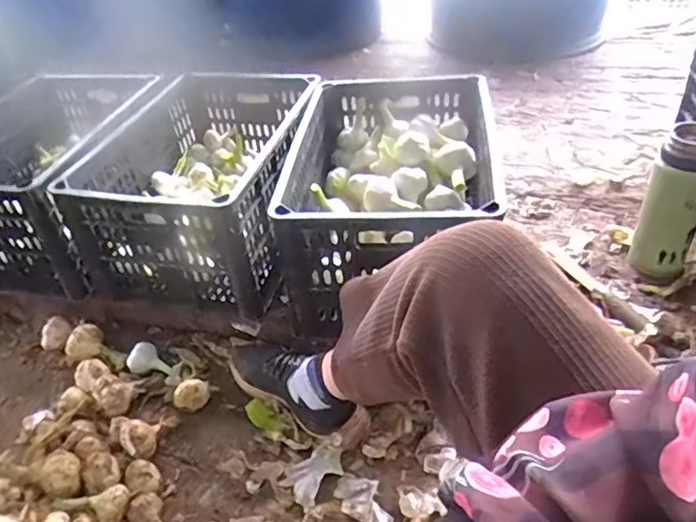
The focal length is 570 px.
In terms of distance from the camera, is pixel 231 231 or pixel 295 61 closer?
pixel 231 231

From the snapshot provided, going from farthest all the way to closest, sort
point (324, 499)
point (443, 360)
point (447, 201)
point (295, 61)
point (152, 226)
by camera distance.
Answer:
point (295, 61) > point (447, 201) > point (152, 226) > point (324, 499) > point (443, 360)

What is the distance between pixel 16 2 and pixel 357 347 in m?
1.859

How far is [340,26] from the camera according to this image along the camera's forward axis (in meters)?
1.539

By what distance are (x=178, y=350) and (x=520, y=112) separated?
33.99 inches

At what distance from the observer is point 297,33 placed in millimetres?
1646

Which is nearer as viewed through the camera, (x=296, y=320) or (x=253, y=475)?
(x=253, y=475)

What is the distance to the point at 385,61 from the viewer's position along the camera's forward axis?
154.9 cm

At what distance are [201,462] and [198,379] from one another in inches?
4.76

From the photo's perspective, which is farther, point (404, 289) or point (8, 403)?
point (8, 403)

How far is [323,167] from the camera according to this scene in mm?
985

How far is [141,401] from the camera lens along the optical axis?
866mm

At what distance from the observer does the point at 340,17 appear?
1.499 metres

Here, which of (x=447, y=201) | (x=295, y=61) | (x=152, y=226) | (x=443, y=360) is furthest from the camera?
(x=295, y=61)

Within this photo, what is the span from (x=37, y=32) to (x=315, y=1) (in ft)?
3.396

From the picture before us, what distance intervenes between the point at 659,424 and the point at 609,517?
6.3cm

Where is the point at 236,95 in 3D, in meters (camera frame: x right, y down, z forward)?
(-0.211, -0.314, 1.091)

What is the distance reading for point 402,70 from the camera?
1565 millimetres

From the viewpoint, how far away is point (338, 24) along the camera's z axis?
1.527 meters

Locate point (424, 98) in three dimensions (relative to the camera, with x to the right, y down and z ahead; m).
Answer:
(0.132, -0.281, 0.994)

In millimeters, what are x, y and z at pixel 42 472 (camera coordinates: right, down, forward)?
(-388, 269, 730)

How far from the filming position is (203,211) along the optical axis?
764 millimetres

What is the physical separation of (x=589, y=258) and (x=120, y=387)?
0.743m
